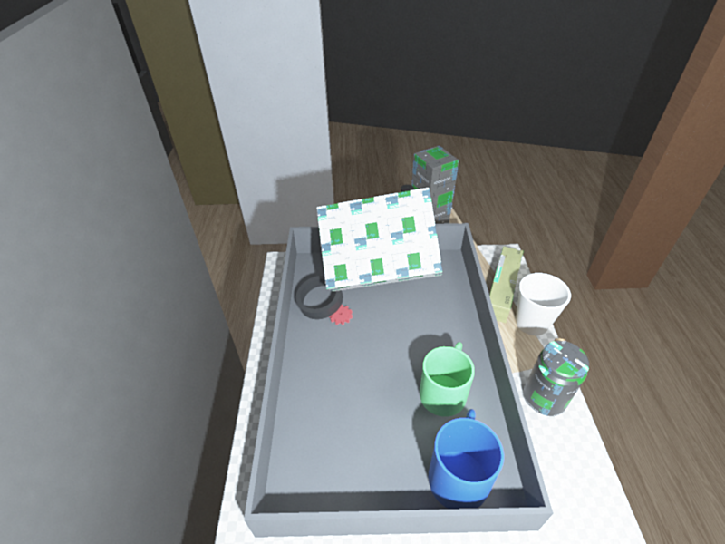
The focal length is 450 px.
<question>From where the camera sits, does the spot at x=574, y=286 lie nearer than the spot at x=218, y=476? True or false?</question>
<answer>false</answer>
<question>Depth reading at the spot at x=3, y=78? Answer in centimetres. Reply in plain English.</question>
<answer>47.5 centimetres from the camera.</answer>
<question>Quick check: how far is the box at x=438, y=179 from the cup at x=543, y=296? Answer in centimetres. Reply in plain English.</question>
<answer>It comes to 33.7 centimetres.</answer>
